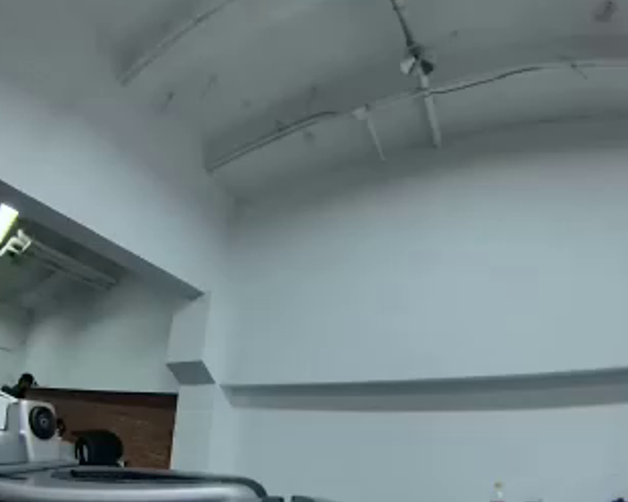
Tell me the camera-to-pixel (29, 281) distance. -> Looks like 3.7 meters.
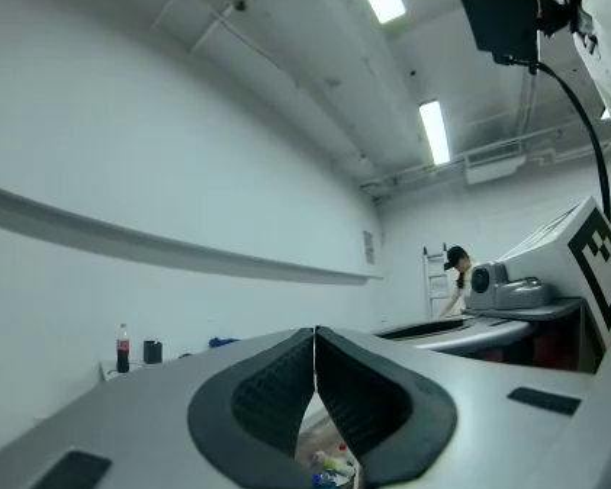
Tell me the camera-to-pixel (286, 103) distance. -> Looks like 2.0 meters.
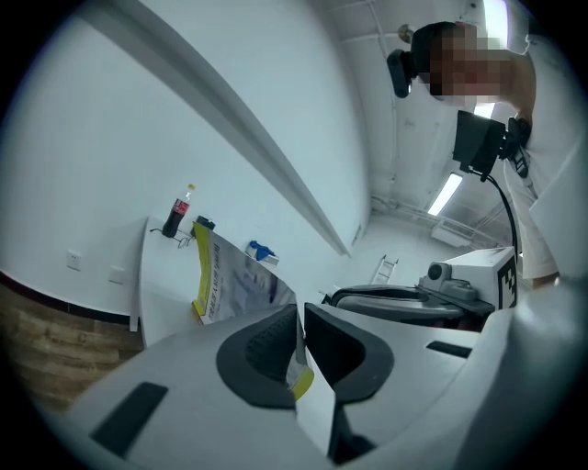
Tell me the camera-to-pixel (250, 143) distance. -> Looks like 0.8 meters.
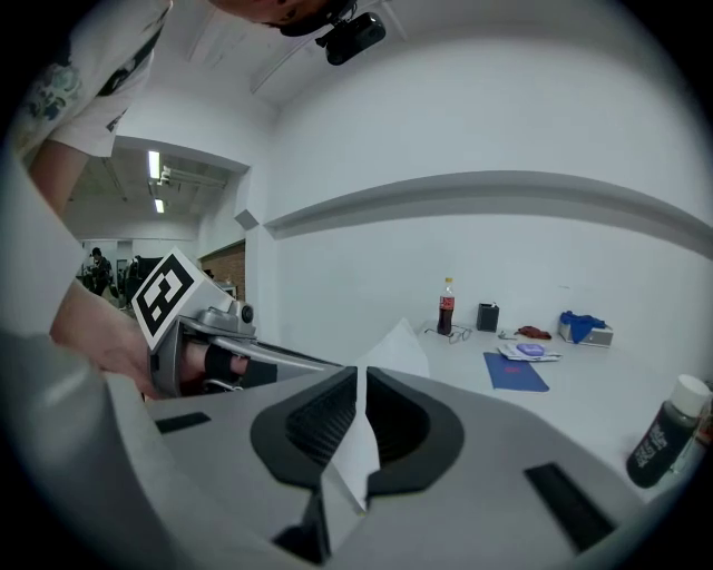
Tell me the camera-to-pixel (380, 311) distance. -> Looks like 1.0 meters.
